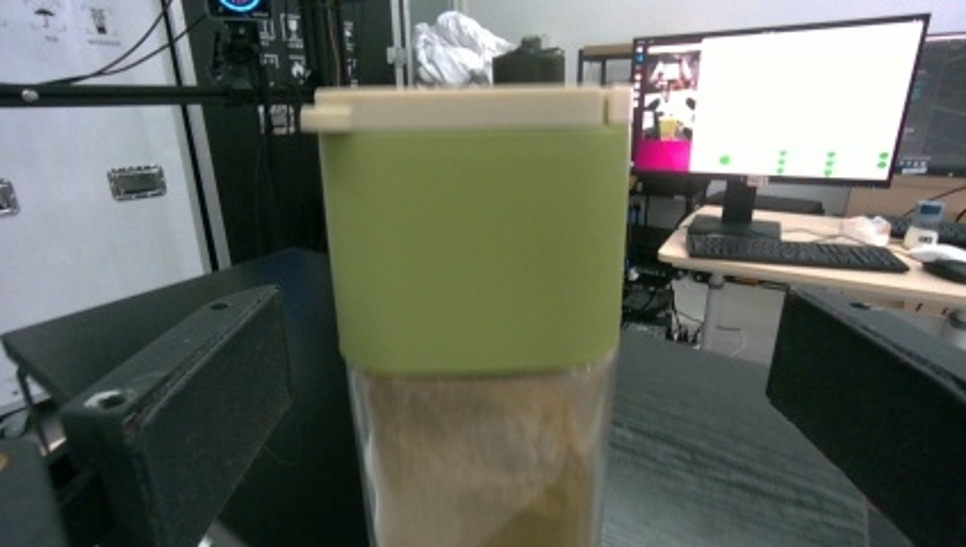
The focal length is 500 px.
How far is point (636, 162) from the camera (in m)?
1.380
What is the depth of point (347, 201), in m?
0.086
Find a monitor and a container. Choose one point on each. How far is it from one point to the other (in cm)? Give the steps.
Monitor: at (787, 103), depth ~ 115.9 cm
Container: at (475, 283), depth ~ 8.8 cm
Gap across the image ~ 82.3 cm
Depth gap = 115.9 - 8.8 = 107.1 cm
Straight-line distance = sqrt(gap across the image**2 + depth gap**2) = sqrt(82.3**2 + 107.1**2) = 135.1 cm
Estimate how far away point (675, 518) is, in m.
0.151
